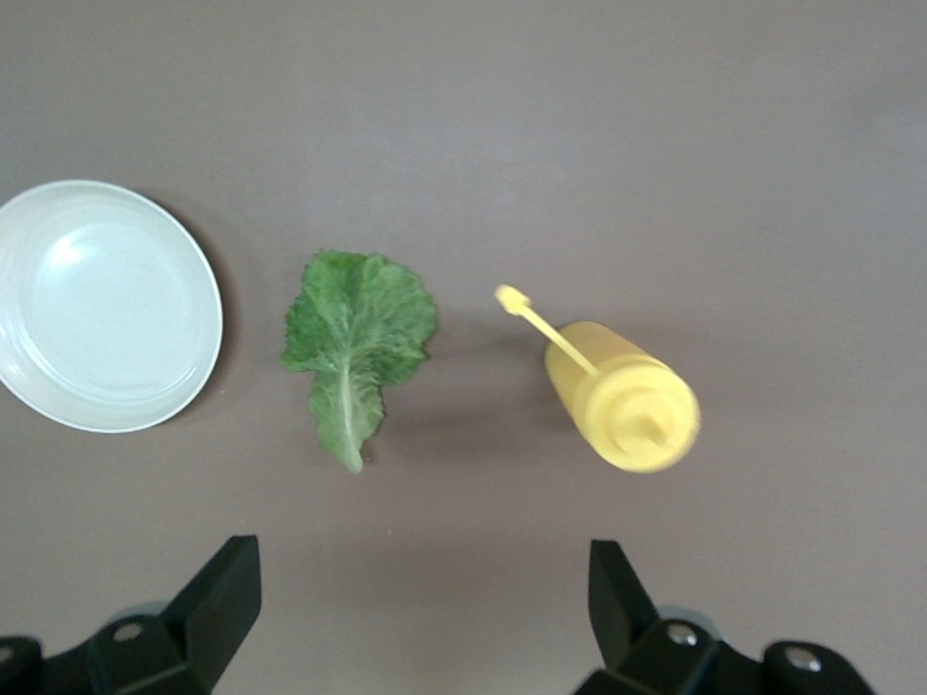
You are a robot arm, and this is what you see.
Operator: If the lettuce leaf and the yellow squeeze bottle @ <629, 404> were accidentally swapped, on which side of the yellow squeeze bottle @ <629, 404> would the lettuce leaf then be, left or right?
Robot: right
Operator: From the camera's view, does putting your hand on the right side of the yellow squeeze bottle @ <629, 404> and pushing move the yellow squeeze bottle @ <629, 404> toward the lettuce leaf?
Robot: yes
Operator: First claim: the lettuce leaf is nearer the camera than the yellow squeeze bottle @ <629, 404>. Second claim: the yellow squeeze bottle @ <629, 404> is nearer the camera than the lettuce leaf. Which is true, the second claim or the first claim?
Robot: the second claim
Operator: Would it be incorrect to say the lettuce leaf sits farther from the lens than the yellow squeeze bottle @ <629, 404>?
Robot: no
